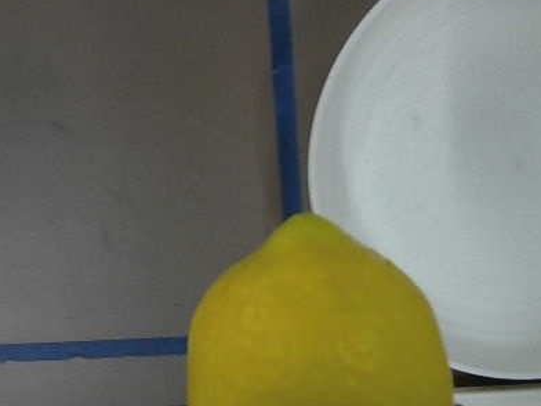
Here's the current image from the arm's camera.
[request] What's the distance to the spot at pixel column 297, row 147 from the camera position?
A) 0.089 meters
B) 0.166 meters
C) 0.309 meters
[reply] C)
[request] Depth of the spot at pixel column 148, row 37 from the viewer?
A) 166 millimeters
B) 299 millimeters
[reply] B)
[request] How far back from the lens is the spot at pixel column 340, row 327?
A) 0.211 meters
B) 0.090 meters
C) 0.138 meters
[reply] C)
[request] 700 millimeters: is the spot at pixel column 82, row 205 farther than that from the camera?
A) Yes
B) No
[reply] B)
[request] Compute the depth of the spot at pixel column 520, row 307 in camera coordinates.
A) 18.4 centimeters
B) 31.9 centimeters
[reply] B)
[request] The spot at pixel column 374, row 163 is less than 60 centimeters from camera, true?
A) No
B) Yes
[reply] B)
